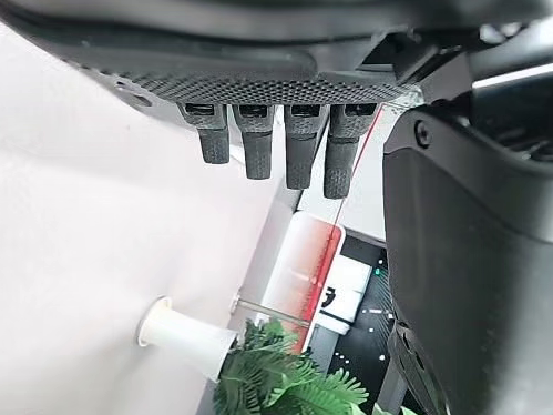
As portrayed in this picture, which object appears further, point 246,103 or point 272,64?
point 246,103

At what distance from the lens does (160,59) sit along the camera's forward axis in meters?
0.062

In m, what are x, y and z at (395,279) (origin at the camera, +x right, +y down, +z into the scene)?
(0.033, 0.020, 0.093)

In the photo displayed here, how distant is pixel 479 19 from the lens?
0.162 ft

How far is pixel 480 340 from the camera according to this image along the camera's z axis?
6.6cm

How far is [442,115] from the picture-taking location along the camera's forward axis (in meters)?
0.063

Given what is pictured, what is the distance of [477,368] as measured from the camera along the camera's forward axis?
2.69 inches

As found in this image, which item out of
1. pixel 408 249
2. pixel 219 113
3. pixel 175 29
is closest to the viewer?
pixel 175 29

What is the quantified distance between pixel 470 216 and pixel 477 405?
4.1 centimetres

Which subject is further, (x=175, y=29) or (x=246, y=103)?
(x=246, y=103)

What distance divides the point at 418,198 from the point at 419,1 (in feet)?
0.128

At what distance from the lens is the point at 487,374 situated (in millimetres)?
66

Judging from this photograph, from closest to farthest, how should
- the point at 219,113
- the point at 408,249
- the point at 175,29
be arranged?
the point at 175,29, the point at 408,249, the point at 219,113

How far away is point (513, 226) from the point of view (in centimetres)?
5.4

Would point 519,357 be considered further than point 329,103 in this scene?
No

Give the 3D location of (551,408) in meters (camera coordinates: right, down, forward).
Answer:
(0.054, 0.040, 0.067)

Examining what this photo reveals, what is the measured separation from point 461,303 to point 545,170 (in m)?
0.031

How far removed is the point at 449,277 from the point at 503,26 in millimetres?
46

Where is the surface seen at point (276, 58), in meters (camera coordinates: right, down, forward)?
(0.000, -0.027, 0.061)

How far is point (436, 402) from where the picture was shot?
83 mm

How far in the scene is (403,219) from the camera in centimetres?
8.1

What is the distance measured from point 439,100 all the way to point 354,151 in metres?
0.076

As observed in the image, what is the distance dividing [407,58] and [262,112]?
0.063 metres
